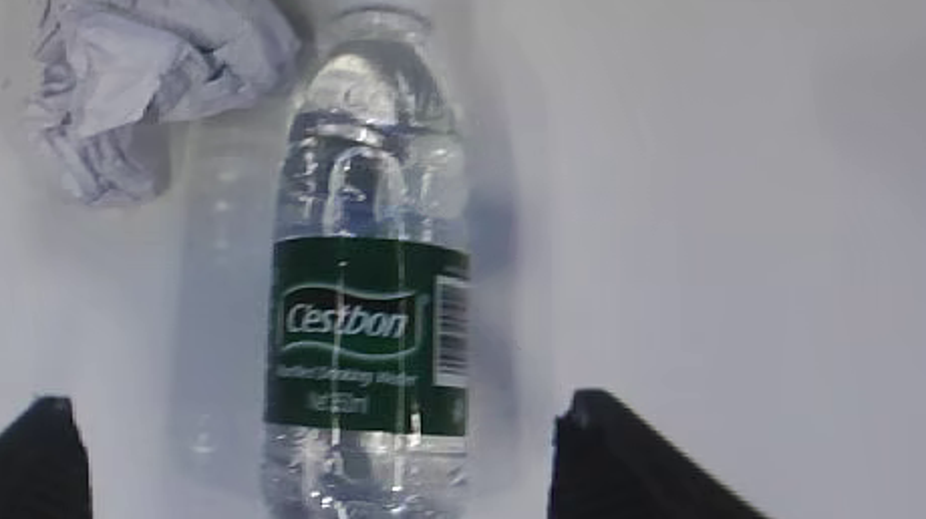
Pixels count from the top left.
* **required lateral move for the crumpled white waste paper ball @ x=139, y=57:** left
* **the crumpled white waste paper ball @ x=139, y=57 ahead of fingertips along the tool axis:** 20 cm
